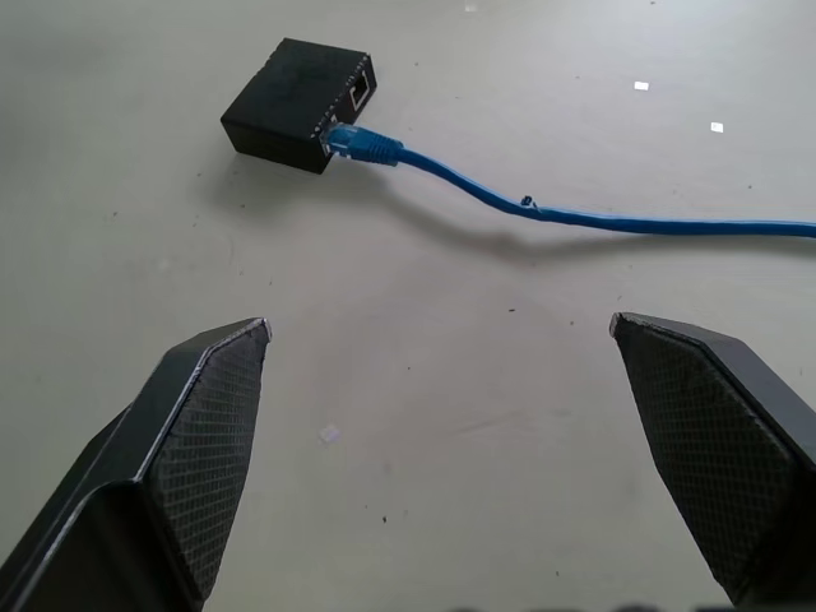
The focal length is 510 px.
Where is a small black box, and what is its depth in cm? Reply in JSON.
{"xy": [313, 86], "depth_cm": 20.7}
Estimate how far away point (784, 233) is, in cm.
16.5
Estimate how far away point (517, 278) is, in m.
0.172
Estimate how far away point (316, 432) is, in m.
0.150
